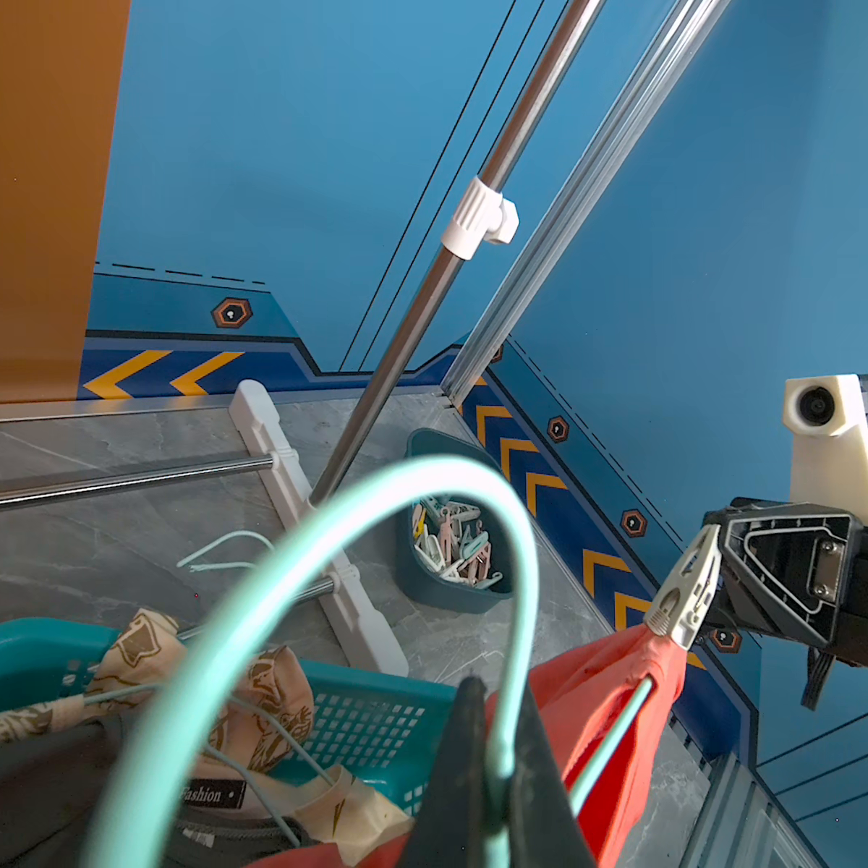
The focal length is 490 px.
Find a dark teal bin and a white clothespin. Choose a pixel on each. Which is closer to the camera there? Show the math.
Dark teal bin: at (422, 586), depth ≈ 56.6 cm
White clothespin: at (683, 598), depth ≈ 22.2 cm
Depths: 22.2 < 56.6
Answer: white clothespin
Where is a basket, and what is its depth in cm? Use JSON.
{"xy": [27, 661], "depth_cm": 29.3}
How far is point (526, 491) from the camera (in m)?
0.92
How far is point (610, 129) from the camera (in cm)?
72.2
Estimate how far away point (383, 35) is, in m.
0.47
